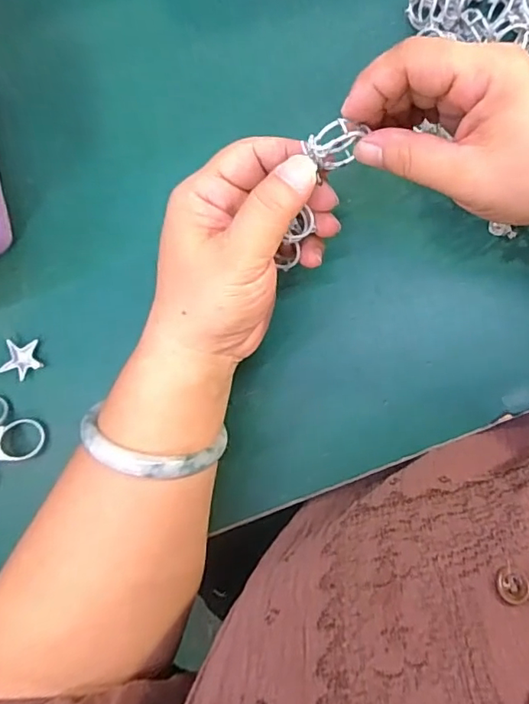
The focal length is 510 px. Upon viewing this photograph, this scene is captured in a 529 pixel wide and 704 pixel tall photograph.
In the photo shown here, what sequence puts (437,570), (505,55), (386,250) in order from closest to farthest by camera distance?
(505,55) → (437,570) → (386,250)

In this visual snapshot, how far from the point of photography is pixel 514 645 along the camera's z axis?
0.169 metres

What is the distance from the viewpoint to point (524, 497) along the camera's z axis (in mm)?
199

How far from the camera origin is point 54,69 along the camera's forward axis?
35.3cm

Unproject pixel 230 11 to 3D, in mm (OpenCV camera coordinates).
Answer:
(-18, -232, 327)

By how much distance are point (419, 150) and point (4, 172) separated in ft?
0.901

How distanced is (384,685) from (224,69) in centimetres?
33.9

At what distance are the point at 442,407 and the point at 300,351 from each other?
0.091m

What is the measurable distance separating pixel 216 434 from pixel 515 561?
0.507 feet

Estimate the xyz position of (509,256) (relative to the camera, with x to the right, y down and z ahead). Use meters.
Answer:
(0.150, -0.058, 0.273)

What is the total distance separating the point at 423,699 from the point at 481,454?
0.132 m

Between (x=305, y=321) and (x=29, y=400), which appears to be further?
(x=29, y=400)

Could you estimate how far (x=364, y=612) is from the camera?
195 mm

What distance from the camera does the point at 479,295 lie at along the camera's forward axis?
0.277m

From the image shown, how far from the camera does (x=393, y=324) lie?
11.50 inches

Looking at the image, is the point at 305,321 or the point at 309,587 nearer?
the point at 309,587

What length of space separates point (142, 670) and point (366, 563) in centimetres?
13.2

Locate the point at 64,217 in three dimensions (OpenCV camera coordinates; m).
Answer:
(-0.115, -0.089, 0.345)

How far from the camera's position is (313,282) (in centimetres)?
30.5

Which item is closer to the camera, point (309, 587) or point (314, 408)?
point (309, 587)

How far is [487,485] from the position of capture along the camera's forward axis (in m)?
0.226

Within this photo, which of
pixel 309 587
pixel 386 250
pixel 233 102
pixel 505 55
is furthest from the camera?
pixel 233 102

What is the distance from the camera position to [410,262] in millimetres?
288
